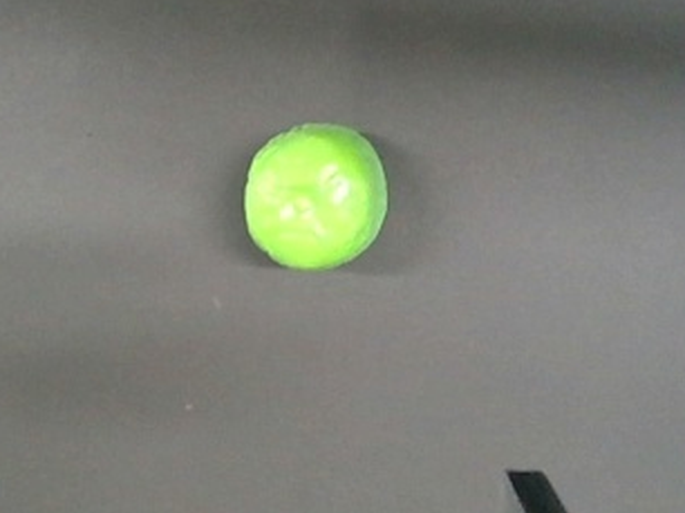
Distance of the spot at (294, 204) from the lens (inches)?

15.9 in

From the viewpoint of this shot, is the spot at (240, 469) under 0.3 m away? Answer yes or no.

No

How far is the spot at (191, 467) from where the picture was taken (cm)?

50.7 cm

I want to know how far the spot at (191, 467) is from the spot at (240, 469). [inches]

1.1 in

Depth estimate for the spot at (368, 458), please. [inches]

20.0 in

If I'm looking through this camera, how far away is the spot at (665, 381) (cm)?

50.2 cm

